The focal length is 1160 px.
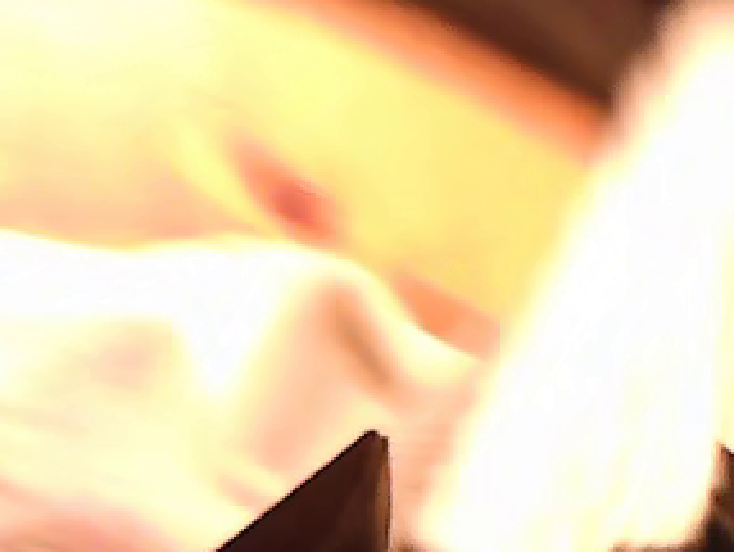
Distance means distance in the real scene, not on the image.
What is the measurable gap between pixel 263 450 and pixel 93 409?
2.15 inches

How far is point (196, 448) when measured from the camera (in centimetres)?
39.0

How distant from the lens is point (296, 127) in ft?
1.434

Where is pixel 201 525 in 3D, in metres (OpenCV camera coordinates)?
(-0.051, 0.078, 0.380)

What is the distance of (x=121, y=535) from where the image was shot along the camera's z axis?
0.376 meters

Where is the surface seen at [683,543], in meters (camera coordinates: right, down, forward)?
(0.032, 0.027, 0.118)

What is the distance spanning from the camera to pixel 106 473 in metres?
0.383

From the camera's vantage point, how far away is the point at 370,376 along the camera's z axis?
16.07 inches

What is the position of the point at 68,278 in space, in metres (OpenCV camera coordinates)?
(-0.098, 0.000, 0.406)

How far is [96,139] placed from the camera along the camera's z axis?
42.4 centimetres

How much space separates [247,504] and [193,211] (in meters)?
0.105

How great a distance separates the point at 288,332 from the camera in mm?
408

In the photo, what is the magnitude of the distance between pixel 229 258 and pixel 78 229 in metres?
0.051

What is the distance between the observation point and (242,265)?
415 mm

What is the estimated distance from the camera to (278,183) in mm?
428
